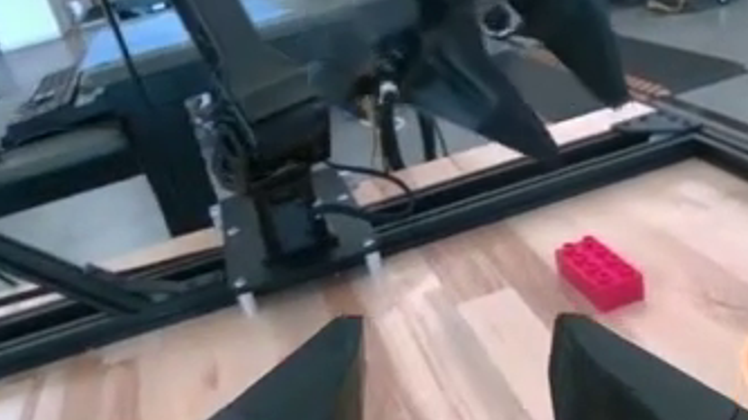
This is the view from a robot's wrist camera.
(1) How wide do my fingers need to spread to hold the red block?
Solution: 1.5 in
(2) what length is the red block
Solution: 2.6 in
